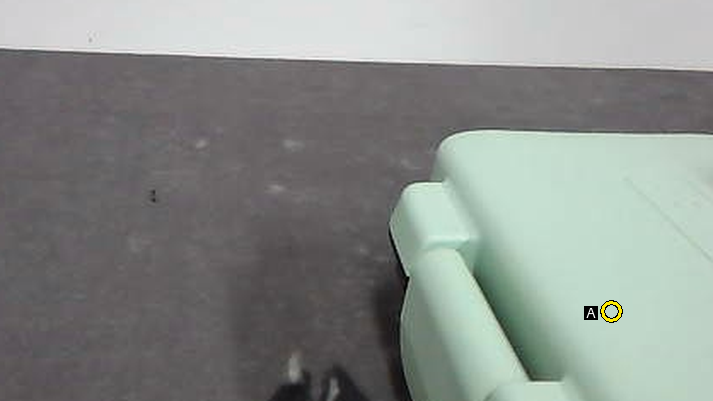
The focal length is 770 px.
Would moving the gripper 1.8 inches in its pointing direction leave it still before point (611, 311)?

Yes

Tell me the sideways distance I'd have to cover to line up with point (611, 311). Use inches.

Right by 3.5 inches

